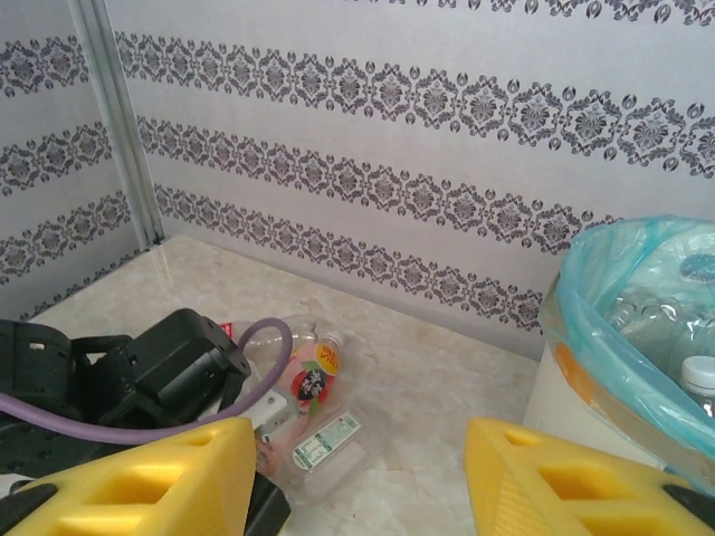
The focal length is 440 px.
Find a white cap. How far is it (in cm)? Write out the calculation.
Location: (698, 367)
Endpoints: (697, 355), (697, 393)
Size in pixels = 393 − 355 = 38 px
True size ≈ 3.0 cm
Distance = focal length × true size ÷ size in pixels = 440 × 3.0 ÷ 38 = 34.7 cm
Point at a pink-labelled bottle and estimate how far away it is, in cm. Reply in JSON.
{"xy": [306, 380], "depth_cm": 53.2}
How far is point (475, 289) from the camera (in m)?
0.656
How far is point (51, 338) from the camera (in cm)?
26.7
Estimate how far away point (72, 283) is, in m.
0.812
